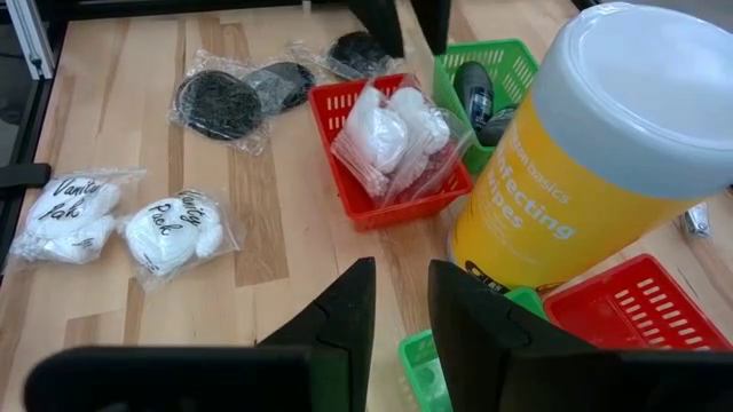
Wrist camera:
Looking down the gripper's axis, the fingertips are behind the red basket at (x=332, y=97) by 0.295 m.
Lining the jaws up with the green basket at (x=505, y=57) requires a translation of 0.153 m right and 0.068 m up.
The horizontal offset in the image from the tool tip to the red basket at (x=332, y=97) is 0.046 m left.
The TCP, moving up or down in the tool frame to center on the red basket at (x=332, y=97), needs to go 0.027 m up.
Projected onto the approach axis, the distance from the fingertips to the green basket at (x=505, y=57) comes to 0.377 m.
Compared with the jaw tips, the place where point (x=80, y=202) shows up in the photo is higher.
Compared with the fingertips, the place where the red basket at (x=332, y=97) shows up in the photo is higher.
